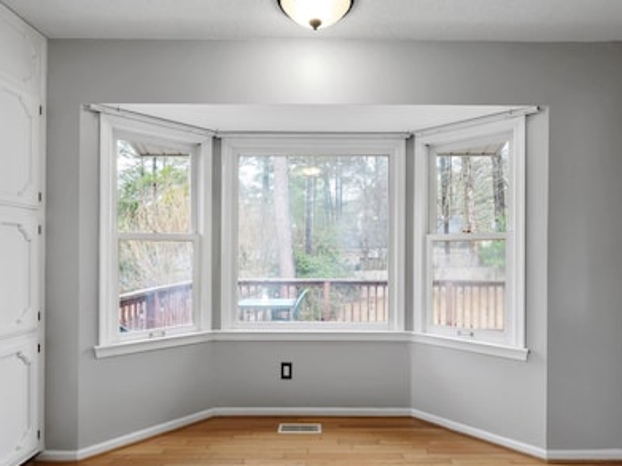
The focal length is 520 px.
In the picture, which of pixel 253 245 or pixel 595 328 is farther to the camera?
pixel 253 245

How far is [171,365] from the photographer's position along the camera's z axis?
3.51 metres

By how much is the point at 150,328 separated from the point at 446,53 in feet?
8.45

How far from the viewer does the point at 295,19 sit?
2667 millimetres

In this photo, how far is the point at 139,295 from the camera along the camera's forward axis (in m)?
3.44

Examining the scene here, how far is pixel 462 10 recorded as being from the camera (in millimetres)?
2787

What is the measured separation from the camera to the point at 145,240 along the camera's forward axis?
3.48 m

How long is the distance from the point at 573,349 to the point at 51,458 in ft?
10.3

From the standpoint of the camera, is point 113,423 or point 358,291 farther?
point 358,291

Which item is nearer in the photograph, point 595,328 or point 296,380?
point 595,328

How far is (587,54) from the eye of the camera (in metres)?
3.14

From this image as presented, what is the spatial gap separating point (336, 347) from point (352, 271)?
576mm

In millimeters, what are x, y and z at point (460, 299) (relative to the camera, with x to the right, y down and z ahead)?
(1036, 467, 3609)

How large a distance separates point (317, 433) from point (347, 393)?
0.44 metres

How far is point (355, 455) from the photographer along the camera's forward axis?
3.07 meters

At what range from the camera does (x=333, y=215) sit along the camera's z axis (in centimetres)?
392

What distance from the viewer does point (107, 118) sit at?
3222 millimetres

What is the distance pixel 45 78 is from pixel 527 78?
285cm

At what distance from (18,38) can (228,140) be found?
143 cm

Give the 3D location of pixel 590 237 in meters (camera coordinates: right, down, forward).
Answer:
(1.65, 0.03, 3.09)

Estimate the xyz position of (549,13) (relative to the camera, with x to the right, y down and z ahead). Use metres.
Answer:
(1.26, -1.15, 2.80)
